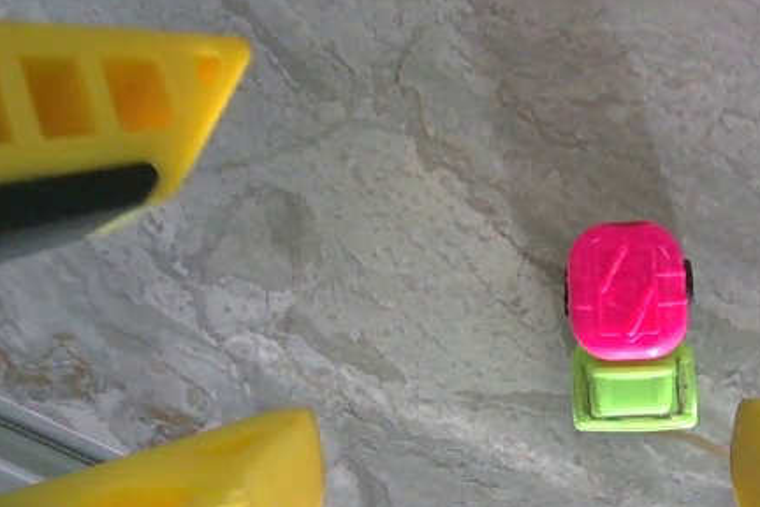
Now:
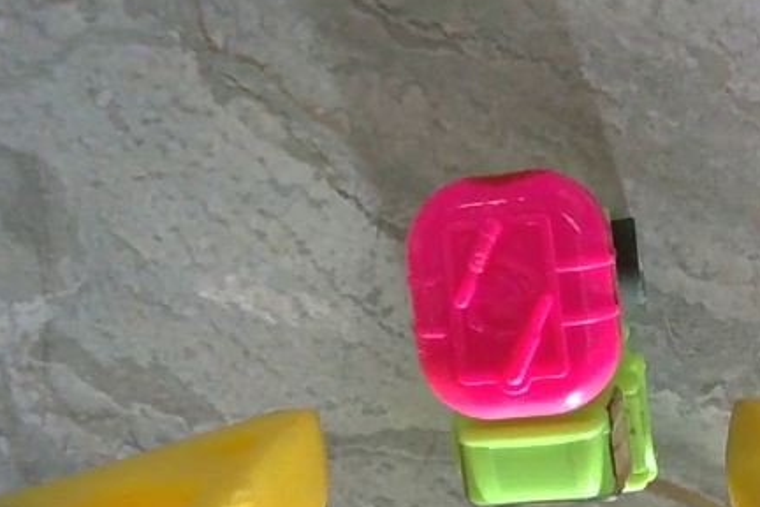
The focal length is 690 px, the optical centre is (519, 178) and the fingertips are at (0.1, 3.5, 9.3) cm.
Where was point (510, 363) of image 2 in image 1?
[628, 324]
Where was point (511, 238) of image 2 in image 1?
[632, 256]
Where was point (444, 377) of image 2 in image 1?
[589, 332]
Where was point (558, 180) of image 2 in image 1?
[656, 227]
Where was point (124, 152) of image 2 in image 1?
[359, 197]
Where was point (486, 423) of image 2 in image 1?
[608, 362]
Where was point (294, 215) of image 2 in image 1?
[469, 246]
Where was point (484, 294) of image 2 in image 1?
[615, 286]
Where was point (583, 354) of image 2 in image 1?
[668, 322]
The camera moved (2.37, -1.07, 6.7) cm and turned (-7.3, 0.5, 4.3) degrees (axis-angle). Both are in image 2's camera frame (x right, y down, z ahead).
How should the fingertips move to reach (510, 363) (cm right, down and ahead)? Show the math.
In image 1: (628, 324)
Lens distortion: small
Without the rotation = (628, 324) rotated by (7.3, -0.5, -4.3) degrees = (627, 226)
Disparity in y = 226 - 363 = -137 px
Pixels from centre = 226 - 178 = 48 px
Depth = (focal length * move down - pixels from centre * move ahead) / disparity = (690 * (-1.07) - 48 * 6.7) / (-137) = (-738.3 - 321.6) / (-137) = -1059.9 / (-137) = 7.7 cm
Right of the camera = (x - centre x) * depth / focal length = (510 - 519) * 7.7 / 690 = -0.1 cm
Down from the camera = (y - centre y) * depth / focal length = (363 - 178) * 7.7 / 690 = 2.1 cm
Offset = (right, down, depth) - fingertips = (-0.1, 2.1, 7.7) - (0.1, 3.5, 9.3) = (-0.2, -1.4, -1.6) cm
Between the fingers? no
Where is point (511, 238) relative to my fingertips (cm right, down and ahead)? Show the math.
In image 1: (632, 256)
Lens distortion: small
Without the rotation = (632, 256) rotated by (7.3, -0.5, -4.3) degrees = (627, 159)
Disparity in x = 627 - 511 = 116 px
Pixels from centre = 627 - 519 = 108 px
Depth = (focal length * move right - pixels from centre * move ahead) / disparity = (690 * 2.37 - 108 * 6.7) / 116 = (1635.3 - 723.6) / 116 = 911.7 / 116 = 7.9 cm
Right of the camera = (x - centre x) * depth / focal length = (511 - 519) * 7.9 / 690 = -0.1 cm
Down from the camera = (y - centre y) * depth / focal length = (238 - 178) * 7.9 / 690 = 0.7 cm
Offset = (right, down, depth) - fingertips = (-0.1, 0.7, 7.9) - (0.1, 3.5, 9.3) = (-0.2, -2.8, -1.4) cm
Between the fingers? no
